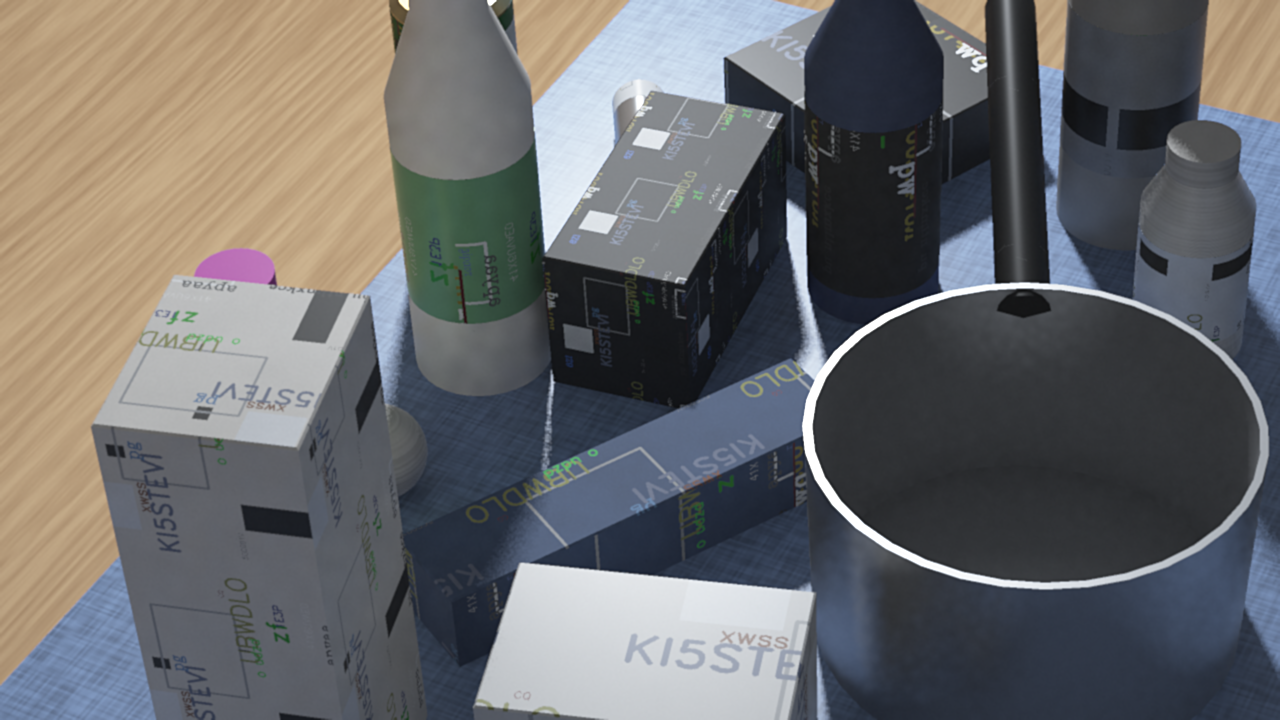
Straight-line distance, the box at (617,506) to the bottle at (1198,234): 267 mm.
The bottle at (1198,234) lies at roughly 1193 mm from the camera.
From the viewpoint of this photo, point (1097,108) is 1263 mm away.
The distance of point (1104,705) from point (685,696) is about 156 mm.
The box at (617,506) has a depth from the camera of 1138 mm.
